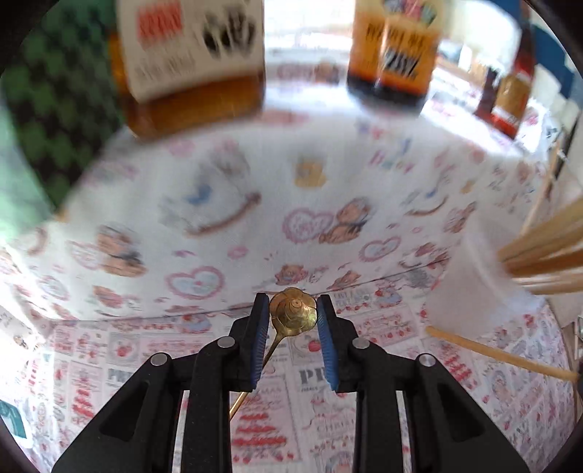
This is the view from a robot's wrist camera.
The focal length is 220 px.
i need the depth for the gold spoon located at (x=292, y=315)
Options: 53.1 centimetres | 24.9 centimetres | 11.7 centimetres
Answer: 11.7 centimetres
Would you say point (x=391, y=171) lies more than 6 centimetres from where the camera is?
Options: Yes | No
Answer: Yes
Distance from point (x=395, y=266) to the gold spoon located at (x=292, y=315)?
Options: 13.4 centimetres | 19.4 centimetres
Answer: 13.4 centimetres
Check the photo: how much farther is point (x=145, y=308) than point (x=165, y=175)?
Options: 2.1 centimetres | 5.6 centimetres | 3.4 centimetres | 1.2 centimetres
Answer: 5.6 centimetres
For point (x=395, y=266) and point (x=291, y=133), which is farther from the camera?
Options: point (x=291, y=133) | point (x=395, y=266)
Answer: point (x=395, y=266)
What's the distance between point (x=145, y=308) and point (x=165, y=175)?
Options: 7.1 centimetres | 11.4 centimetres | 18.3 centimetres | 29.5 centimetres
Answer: 11.4 centimetres
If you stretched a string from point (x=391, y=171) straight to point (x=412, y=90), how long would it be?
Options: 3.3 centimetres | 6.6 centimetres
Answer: 6.6 centimetres
